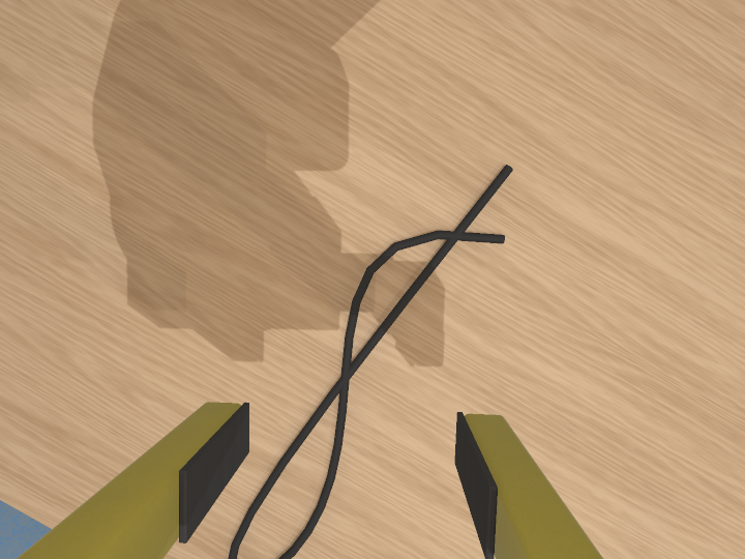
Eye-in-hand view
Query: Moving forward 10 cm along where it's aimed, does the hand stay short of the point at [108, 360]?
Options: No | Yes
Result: No
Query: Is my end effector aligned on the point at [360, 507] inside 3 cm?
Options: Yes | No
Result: No
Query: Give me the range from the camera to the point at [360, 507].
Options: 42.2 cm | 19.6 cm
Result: 19.6 cm
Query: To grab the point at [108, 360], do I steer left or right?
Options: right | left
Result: left
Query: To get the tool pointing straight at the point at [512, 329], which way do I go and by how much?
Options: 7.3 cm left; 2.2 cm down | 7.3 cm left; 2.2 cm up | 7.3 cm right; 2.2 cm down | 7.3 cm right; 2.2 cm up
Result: 7.3 cm right; 2.2 cm up
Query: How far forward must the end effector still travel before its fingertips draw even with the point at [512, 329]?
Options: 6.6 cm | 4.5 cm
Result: 6.6 cm
